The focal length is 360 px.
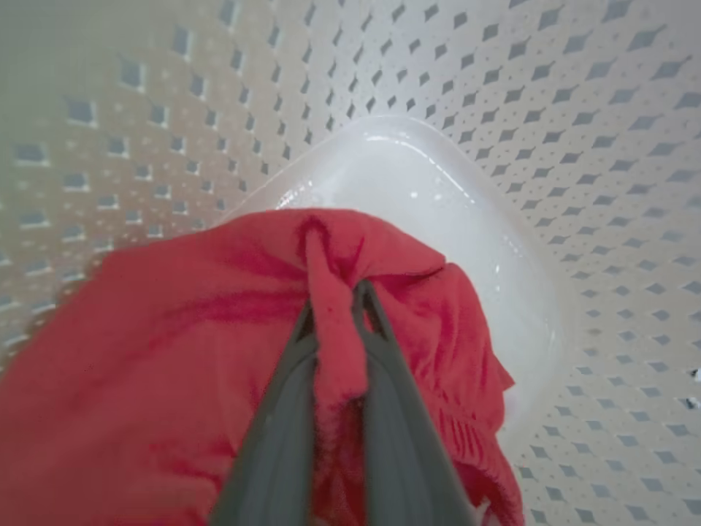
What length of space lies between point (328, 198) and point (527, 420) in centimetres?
15.1

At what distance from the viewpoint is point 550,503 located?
0.16m

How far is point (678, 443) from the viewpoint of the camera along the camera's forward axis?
0.447ft

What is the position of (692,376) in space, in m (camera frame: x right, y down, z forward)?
(0.131, 0.044, 0.139)

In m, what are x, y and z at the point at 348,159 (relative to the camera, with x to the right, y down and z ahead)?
(-0.001, -0.047, 0.163)

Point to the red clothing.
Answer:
[161,351]

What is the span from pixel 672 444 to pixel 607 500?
34 millimetres

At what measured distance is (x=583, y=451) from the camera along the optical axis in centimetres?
16.3

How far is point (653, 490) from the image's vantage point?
13.7 cm

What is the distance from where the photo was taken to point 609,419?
0.16 m

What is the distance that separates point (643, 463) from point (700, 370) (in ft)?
0.14

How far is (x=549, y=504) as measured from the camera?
0.16m

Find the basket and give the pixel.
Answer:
[525, 145]

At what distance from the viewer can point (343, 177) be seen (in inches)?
6.48

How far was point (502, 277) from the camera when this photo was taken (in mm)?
182
